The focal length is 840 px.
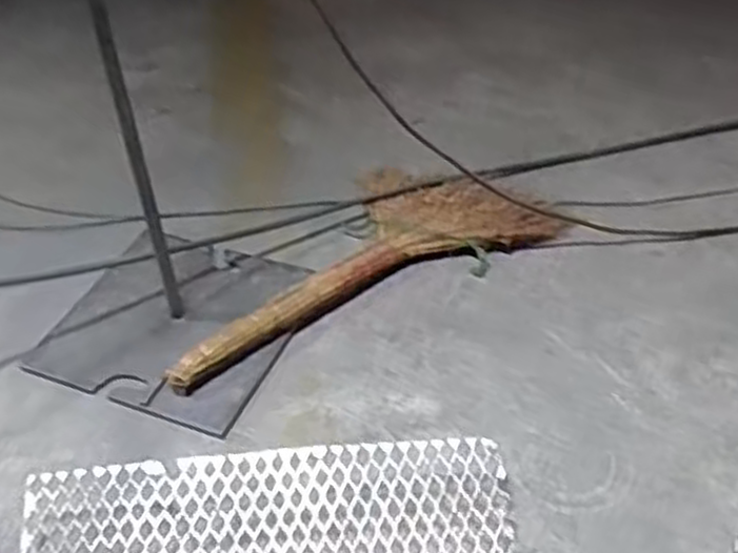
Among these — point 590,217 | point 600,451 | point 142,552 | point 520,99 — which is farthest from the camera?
point 520,99

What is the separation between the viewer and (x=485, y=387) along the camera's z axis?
115.5 cm

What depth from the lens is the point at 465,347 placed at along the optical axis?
120.4cm

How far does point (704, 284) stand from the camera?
4.167 feet

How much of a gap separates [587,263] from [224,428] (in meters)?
0.611

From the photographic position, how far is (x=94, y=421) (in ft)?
3.638

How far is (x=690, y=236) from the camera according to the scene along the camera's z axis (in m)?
1.357

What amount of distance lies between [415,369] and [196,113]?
86.0 centimetres

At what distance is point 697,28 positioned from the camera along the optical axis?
2.041 meters

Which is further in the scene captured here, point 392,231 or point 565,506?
point 392,231

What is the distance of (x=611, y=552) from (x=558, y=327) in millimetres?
344

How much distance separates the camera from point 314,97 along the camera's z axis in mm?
1597

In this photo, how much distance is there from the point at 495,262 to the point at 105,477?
0.668m

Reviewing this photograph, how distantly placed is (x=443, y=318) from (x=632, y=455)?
32.2cm

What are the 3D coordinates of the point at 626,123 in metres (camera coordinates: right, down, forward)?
(0.477, -0.284, 1.584)

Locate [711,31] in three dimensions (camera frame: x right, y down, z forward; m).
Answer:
(0.818, -0.589, 2.056)

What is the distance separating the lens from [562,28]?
199.8 centimetres

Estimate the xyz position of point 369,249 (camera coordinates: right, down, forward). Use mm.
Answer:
(0, -41, 1293)

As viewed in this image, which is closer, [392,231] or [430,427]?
[430,427]

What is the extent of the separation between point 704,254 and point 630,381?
0.953 ft

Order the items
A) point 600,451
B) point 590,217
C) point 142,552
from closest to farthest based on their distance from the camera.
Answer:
point 142,552 < point 600,451 < point 590,217

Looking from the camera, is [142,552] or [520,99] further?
[520,99]

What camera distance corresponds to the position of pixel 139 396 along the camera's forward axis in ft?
3.764
